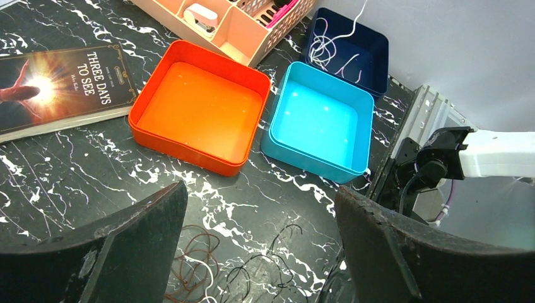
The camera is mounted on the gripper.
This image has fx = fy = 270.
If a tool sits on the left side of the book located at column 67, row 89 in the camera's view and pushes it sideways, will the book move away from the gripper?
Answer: No.
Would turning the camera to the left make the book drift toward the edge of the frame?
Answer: No.
